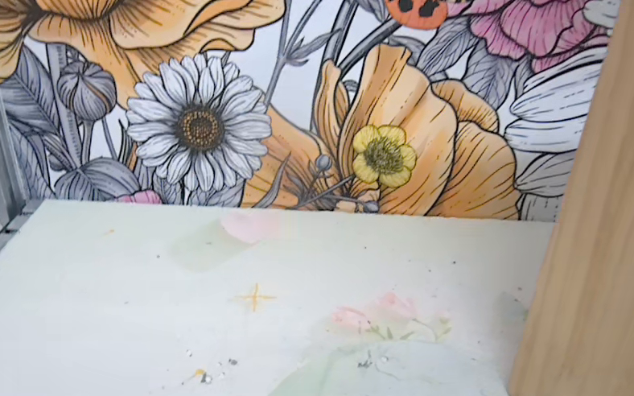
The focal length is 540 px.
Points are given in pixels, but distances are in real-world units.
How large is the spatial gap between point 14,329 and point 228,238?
0.167 metres

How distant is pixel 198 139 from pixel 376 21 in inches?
7.19

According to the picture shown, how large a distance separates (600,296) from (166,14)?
373 mm

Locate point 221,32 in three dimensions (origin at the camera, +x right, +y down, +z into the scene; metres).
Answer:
(-0.079, -0.126, 0.458)

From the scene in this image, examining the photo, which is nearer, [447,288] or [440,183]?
[447,288]

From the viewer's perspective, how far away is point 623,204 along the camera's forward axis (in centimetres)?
22.5

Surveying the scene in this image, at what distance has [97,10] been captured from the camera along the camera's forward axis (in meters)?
0.452

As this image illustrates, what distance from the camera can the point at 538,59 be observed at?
1.521 feet

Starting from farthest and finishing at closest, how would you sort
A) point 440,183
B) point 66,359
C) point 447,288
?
point 440,183 → point 447,288 → point 66,359

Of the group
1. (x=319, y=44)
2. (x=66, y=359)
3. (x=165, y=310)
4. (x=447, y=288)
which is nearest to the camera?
(x=66, y=359)

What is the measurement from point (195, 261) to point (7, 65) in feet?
0.765

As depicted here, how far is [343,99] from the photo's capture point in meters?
0.481

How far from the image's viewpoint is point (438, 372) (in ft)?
1.076

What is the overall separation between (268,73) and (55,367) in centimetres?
27.3

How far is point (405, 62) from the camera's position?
1.531 feet

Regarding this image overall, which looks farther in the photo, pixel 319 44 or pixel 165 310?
pixel 319 44

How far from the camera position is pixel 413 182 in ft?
1.685

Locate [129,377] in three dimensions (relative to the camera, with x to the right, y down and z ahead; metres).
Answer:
(-0.111, 0.099, 0.312)

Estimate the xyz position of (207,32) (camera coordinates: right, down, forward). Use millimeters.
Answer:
(-90, -126, 458)

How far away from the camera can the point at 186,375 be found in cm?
31.6

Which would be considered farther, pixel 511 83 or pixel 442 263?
pixel 511 83

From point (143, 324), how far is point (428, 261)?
0.221 m

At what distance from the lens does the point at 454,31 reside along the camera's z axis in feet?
1.491
